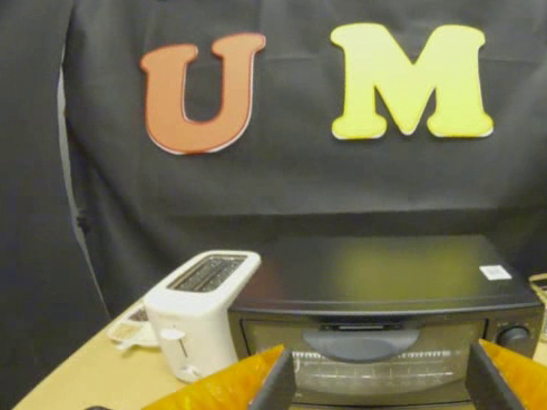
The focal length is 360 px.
Between the black toaster oven at 382,316 and the white slot toaster at 197,312, which is at greater depth? -> the white slot toaster
The surface at 525,370 vs the surface at 273,47, which is nearer the lens? -> the surface at 525,370
Is the surface at 242,367 nearer than 0.3 m to the camera or not? True or false? -> true
Check whether the distance from the camera to the surface at 538,157 exceeds 1 m. True or false? -> false
